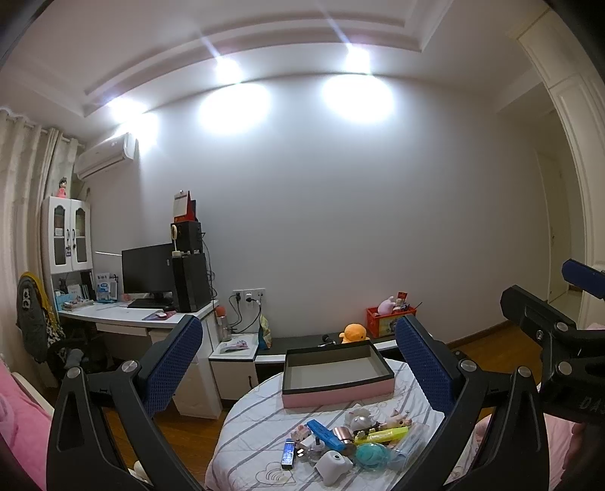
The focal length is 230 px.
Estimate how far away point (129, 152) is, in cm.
158.2
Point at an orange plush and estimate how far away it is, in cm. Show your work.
Position in the image: (354, 332)
Opposite edges: (339, 334), (366, 330)
Size in pixels = √((366 - 339)² + (334 - 330)²) = 27 px
Real size ≈ 17.1 cm
Depth = focal length · real size / size in pixels = 230 · 17.1 / 27 = 145.7 cm
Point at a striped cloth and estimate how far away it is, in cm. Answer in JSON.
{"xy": [250, 434], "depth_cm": 36.7}
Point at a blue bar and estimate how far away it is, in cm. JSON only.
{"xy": [324, 434], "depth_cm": 31.4}
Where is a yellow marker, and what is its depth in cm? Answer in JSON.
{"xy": [382, 435], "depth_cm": 29.7}
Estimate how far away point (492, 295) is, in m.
1.619
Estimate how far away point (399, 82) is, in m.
1.594
